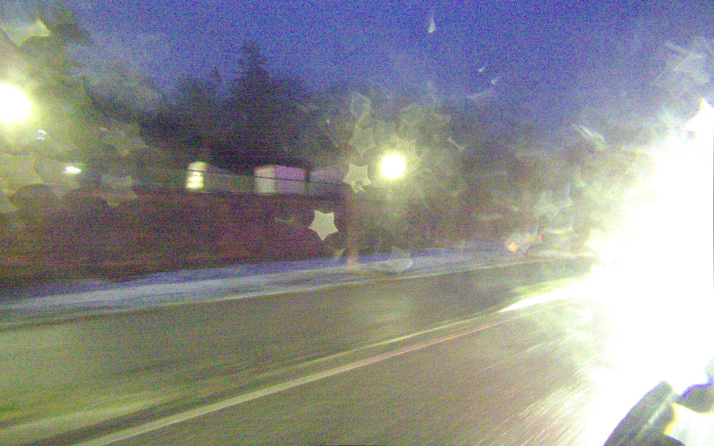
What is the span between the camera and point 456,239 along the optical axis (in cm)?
2854

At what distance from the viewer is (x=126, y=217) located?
48.0 feet

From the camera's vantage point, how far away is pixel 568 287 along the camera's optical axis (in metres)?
7.98

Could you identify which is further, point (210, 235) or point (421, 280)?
point (210, 235)

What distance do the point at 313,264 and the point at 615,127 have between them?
21.5 meters

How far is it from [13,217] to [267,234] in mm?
10454

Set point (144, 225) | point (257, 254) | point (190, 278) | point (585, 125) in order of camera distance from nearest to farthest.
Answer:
1. point (190, 278)
2. point (144, 225)
3. point (257, 254)
4. point (585, 125)

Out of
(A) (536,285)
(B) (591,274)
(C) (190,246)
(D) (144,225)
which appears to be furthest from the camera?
(C) (190,246)

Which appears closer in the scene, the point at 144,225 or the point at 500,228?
the point at 144,225

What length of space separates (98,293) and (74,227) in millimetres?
6847

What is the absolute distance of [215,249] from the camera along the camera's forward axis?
58.1ft

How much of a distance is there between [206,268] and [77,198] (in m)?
5.21

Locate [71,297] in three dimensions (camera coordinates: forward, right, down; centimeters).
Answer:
(776, -589, 160)

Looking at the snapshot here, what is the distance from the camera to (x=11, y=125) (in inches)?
1241

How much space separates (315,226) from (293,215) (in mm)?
1898

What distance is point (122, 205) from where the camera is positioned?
14647 mm

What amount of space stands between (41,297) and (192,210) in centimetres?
941

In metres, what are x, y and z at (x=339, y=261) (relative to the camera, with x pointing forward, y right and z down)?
(16.24, -0.57, 1.83)

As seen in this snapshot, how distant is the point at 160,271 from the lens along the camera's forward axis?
1321 cm

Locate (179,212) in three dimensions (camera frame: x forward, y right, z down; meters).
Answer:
(16.44, -7.68, -0.27)

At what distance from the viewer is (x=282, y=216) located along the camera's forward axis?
21.2 metres

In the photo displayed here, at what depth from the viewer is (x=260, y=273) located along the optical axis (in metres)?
12.2

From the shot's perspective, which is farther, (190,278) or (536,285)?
(190,278)
